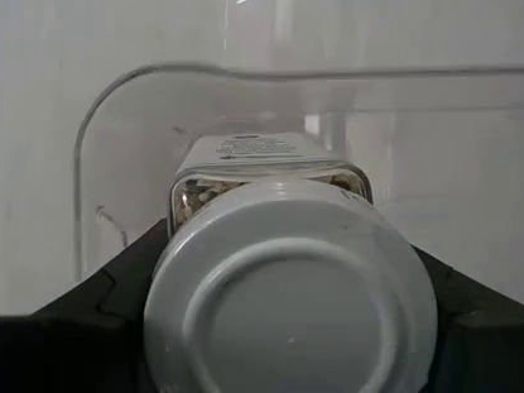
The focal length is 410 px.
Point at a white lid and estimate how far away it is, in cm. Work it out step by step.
Position in the image: (292, 306)
Endpoints: (153, 285), (429, 285)
Apparent span = 429 - 153 = 276 px
Real span ≈ 4.2 cm
Distance = focal length × real span / apparent span = 410 × 4.2 / 276 = 6.2 cm
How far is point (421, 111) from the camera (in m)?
0.23
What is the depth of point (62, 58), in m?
0.23
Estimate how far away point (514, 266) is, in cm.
23.7
